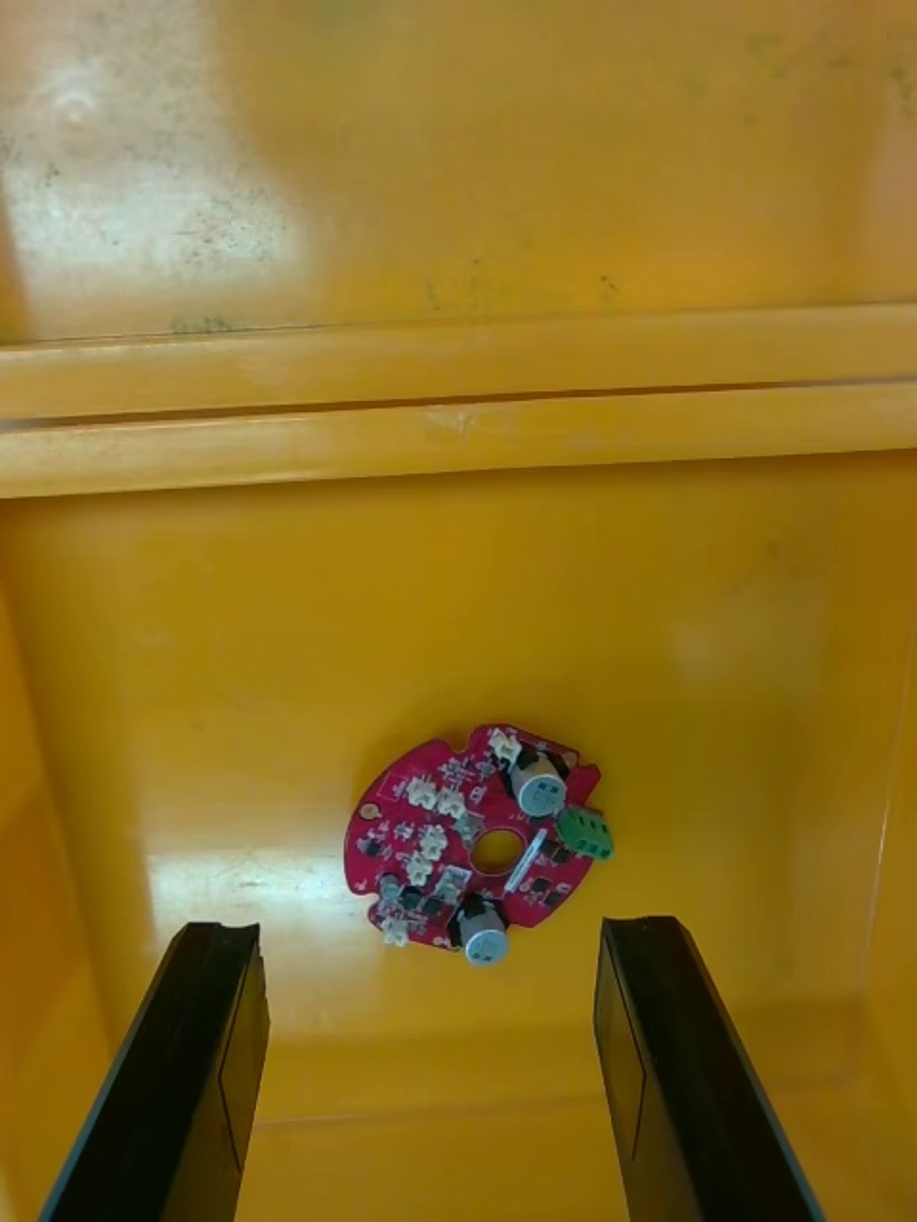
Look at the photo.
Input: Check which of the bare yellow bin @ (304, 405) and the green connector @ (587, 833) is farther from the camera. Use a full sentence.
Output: Measured from the camera, the farther of the bare yellow bin @ (304, 405) and the green connector @ (587, 833) is the green connector.
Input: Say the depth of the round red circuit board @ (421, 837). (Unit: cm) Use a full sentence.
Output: The z-distance from the camera to the round red circuit board @ (421, 837) is 25.3 cm.
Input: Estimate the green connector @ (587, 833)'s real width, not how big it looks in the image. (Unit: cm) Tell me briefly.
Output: The width of the green connector @ (587, 833) is 1.7 cm.
